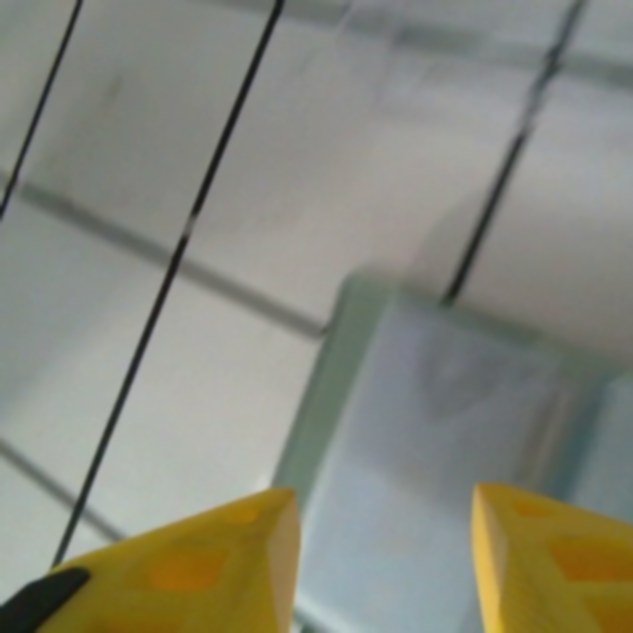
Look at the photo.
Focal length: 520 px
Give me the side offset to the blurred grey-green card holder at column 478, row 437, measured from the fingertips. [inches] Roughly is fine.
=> 1 inch right
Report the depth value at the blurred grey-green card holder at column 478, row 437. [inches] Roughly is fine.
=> 5 inches
